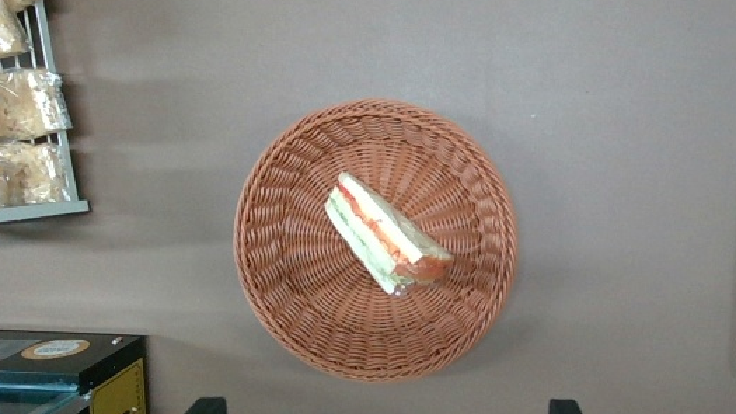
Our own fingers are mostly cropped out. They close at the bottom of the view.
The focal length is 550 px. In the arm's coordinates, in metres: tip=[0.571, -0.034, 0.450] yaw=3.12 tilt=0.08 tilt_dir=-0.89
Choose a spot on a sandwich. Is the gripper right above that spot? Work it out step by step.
Sandwich: pixel (387, 237)
Spot straight below the gripper: (437, 244)
Offset right in the image ~ -0.044 m
Offset up in the image ~ 0.012 m
Image right, in the arm's axes = (cos(yaw), sin(yaw)) = (cos(3.12), sin(3.12)) = (-1.000, 0.022)
Image up, in the arm's axes = (-sin(yaw), cos(yaw)) = (-0.022, -1.000)
Move = offset right * image right + offset up * image up = -0.044 * (-1.000, 0.022) + 0.012 * (-0.022, -1.000) = (0.044, -0.013) m
New position = tip + move = (0.571, -0.034) + (0.044, -0.013) = (0.615, -0.047) m
Length of the move = sqrt(0.044**2 + (-0.013)**2) = 0.046 m
Lined up (within 0.02 m)? 0.046 >= 0.02, so no
